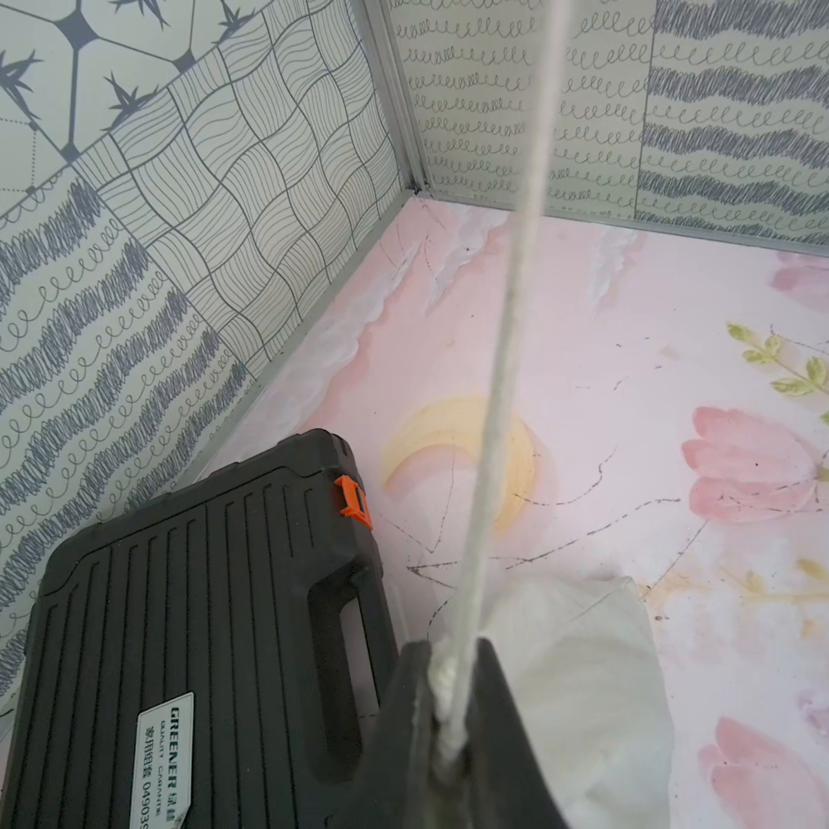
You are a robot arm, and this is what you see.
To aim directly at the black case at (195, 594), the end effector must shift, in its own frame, down.
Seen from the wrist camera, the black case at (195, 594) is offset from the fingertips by 19.1 centimeters left.
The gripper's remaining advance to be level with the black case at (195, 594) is 19.2 centimeters.
